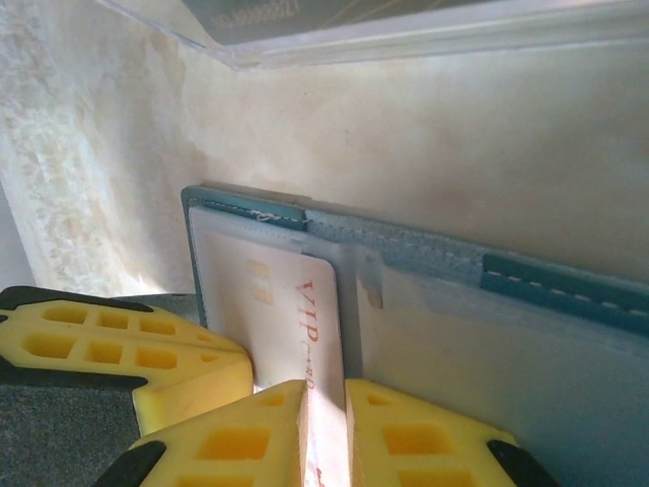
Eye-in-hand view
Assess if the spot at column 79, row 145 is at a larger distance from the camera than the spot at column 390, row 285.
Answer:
yes
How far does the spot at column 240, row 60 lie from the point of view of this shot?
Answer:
Looking through the camera, the spot at column 240, row 60 is about 9.5 centimetres away.
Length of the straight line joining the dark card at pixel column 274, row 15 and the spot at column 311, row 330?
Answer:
Measured point to point, the dark card at pixel column 274, row 15 and the spot at column 311, row 330 are 6.7 centimetres apart.
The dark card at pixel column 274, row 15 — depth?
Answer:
The distance between the lens and the dark card at pixel column 274, row 15 is 7.6 centimetres.
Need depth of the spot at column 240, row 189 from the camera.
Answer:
The spot at column 240, row 189 lies at roughly 11.1 centimetres from the camera.
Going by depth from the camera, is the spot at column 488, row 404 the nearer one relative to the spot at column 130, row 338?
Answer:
yes
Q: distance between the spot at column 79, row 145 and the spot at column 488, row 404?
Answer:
Going straight from the spot at column 79, row 145 to the spot at column 488, row 404 covers 22.2 centimetres.
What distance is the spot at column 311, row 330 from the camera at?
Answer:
The range from the camera to the spot at column 311, row 330 is 9.4 centimetres.
